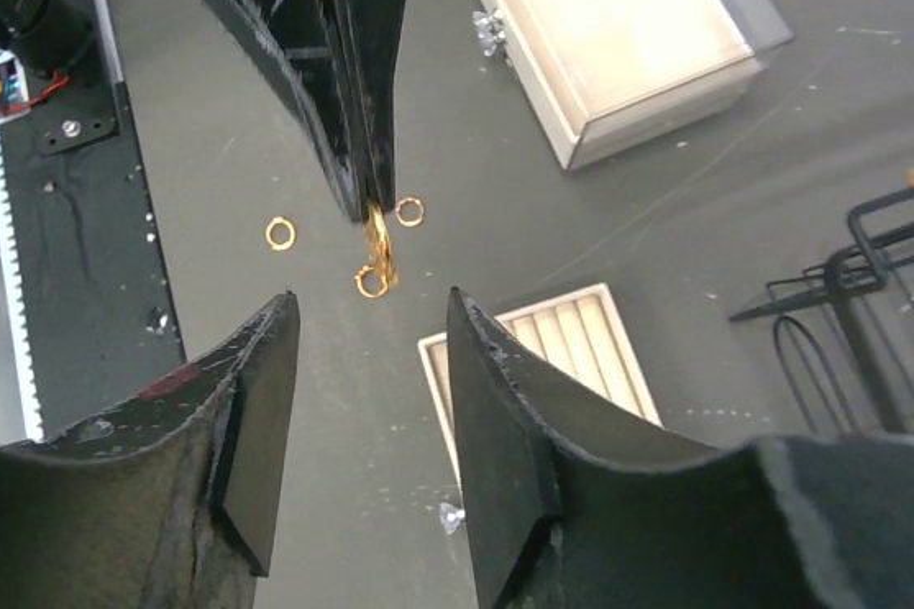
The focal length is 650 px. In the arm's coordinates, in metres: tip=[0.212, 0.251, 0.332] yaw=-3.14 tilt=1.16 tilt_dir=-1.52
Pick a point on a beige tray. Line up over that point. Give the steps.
Beige tray: at (616, 25)
Spot straight below the gripper: (419, 378)
Error right in the image ≈ 0.144 m
Error up in the image ≈ 0.243 m
Image right, in the arm's axes = (cos(yaw), sin(yaw)) = (cos(-3.14), sin(-3.14)) = (-1.000, -0.002)
Image up, in the arm's axes = (-sin(yaw), cos(yaw)) = (0.002, -1.000)
Move = error right × image right + error up × image up = 0.144 × (-1.000, -0.002) + 0.243 × (0.002, -1.000) = (-0.144, -0.243) m
Target = tip + move = (0.212, 0.251) + (-0.144, -0.243) = (0.068, 0.008) m
Length of the move = √((-0.144)² + (-0.243)²) = 0.282 m
Already lined up (within 0.02 m)? 0.282 ≥ 0.02, so no
